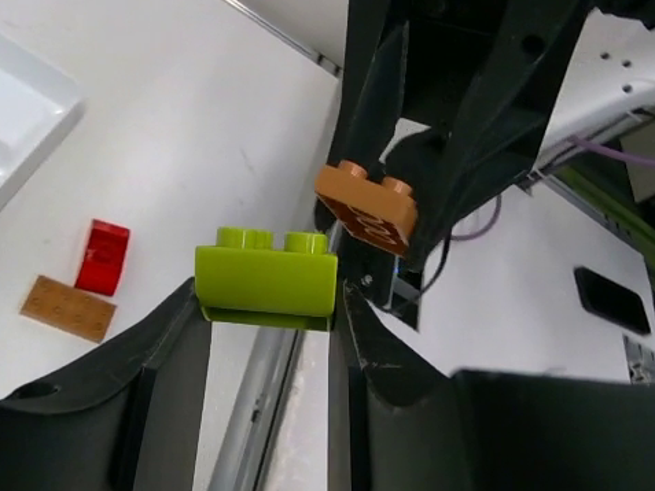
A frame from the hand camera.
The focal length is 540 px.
An arrow in the image starts at the orange studded plastic brick at x=54, y=303 and ends at the yellow-green studded plastic brick at x=251, y=283. Ignoring vertical movement, which way does it point, left or right?
(1) left
(2) right
(2)

Printed on a clear overhead transparency and flipped over, which side of the orange studded plastic brick at x=54, y=303 would the yellow-green studded plastic brick at x=251, y=283 show up on, left or right?
(1) right
(2) left
(2)

In a camera frame with z pointing forward, is the z-offset from the yellow-green studded plastic brick at x=251, y=283 to the orange studded plastic brick at x=54, y=303 positive or negative?
(1) negative
(2) positive
(2)

